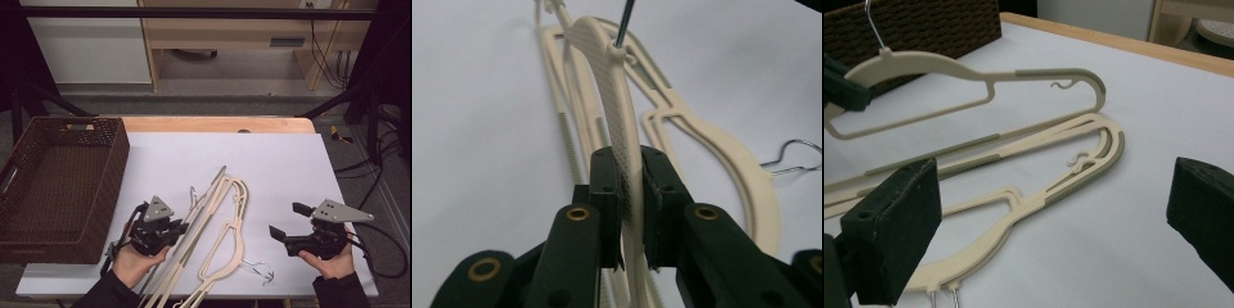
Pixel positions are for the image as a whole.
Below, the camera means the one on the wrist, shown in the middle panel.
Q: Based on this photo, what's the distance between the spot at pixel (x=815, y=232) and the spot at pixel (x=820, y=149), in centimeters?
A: Looks like 8.2 cm.
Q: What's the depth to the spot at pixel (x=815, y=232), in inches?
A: The spot at pixel (x=815, y=232) sits about 8.5 in away.
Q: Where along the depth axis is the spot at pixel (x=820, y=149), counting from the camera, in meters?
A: 0.259 m or so.
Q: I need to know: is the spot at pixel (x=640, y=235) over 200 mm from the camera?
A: No.
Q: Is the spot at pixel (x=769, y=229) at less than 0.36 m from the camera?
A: Yes.
